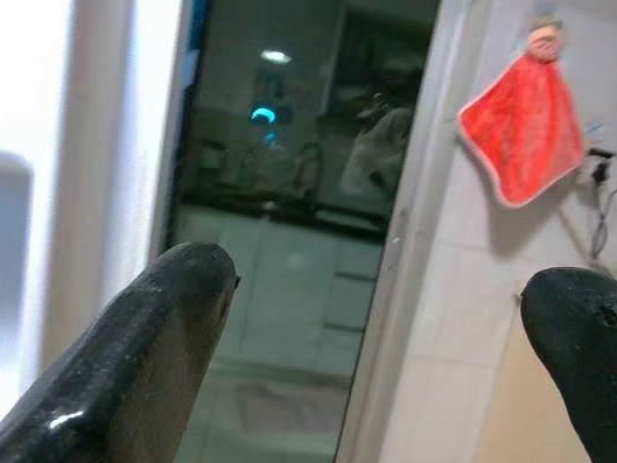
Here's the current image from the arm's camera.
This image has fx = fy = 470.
**Question:** distance from camera to the red cloth? Measure in cm.
**Answer:** 91.6 centimeters

**Question:** I need the width of the red cloth. Measure in cm.
**Answer:** 22.6 centimeters

